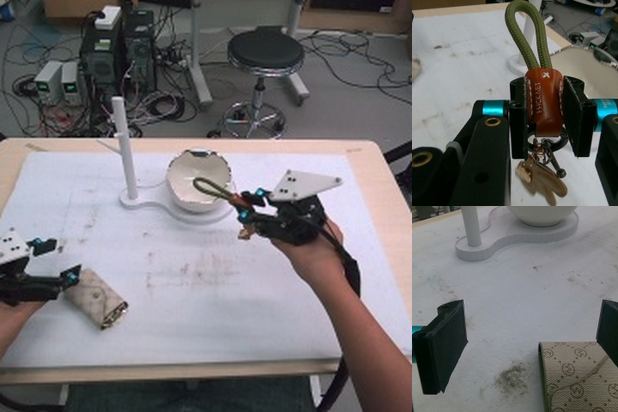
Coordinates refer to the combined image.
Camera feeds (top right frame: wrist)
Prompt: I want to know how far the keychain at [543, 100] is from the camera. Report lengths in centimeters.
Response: About 10.4cm

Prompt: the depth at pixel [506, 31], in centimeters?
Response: About 50.7cm

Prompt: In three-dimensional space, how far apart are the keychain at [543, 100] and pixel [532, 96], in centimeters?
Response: About 0.7cm

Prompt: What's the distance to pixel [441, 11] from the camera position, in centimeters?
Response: About 53.0cm

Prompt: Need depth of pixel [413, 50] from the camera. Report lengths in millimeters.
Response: About 395mm

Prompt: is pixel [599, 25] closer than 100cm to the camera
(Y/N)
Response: N

